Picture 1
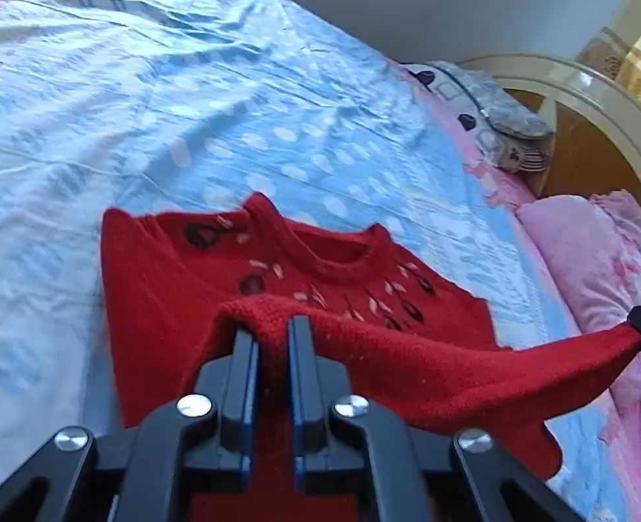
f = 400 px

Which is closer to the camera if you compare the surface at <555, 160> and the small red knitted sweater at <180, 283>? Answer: The small red knitted sweater at <180, 283>.
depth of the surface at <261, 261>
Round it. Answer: 31 cm.
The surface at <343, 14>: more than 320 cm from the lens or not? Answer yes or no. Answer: No.
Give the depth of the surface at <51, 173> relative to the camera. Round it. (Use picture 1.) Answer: 24 cm.
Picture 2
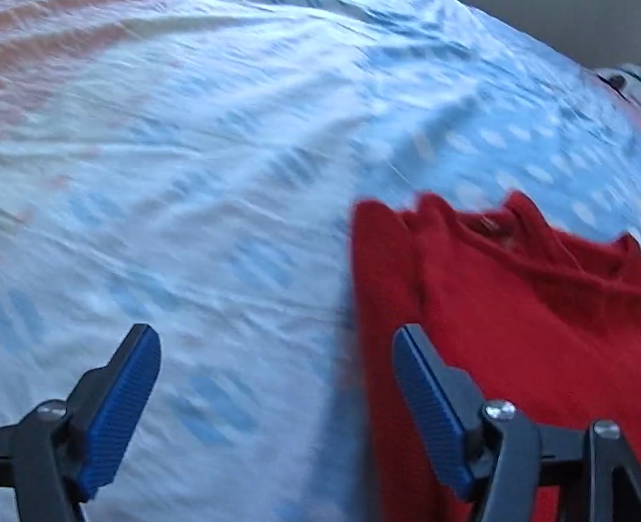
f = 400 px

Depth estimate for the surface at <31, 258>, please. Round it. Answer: 14 cm.
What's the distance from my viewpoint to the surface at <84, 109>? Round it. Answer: 21 cm.
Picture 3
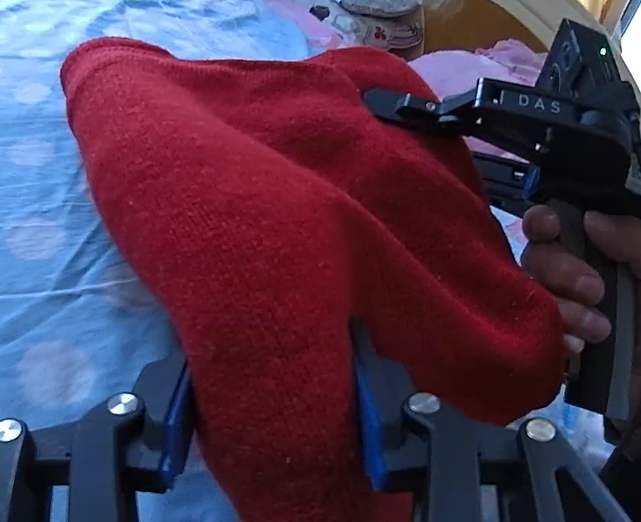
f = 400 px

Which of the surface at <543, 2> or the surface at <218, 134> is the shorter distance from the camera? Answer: The surface at <218, 134>.
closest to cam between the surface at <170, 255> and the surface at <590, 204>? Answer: The surface at <170, 255>.
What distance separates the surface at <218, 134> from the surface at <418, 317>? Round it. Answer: 9 cm.
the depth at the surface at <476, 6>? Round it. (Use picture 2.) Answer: 158 cm.
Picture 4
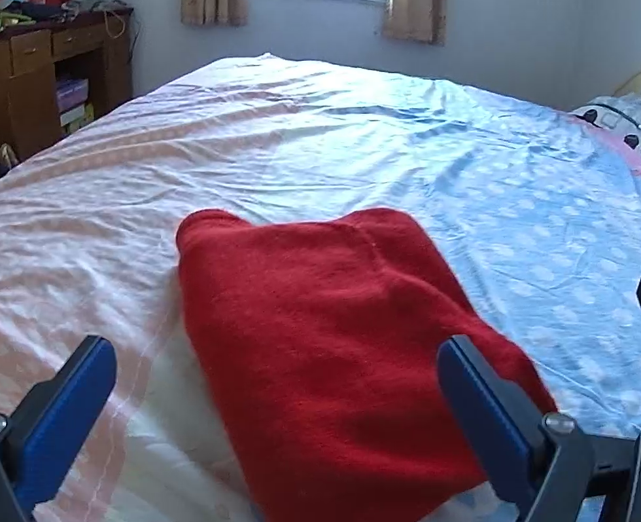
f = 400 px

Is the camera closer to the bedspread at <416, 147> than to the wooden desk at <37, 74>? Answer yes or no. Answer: Yes.
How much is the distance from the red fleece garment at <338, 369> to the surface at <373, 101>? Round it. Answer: 87 cm.
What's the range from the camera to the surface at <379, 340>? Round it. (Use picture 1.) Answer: 15 cm.
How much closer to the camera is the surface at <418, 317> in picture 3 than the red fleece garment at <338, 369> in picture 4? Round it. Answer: 7 cm.
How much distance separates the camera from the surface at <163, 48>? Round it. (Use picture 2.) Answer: 29 cm.
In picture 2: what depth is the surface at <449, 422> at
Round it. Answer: 8 cm.
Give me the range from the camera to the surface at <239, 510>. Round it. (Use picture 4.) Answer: 18 cm.
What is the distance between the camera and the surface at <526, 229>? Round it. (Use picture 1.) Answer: 88 cm.
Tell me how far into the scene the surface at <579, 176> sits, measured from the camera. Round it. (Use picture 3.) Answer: 16 cm.
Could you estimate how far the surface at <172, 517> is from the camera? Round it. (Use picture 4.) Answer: 17 cm.
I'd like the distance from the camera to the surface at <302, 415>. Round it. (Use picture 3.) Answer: 9 cm.
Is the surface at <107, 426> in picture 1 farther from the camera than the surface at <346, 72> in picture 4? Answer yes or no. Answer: No.
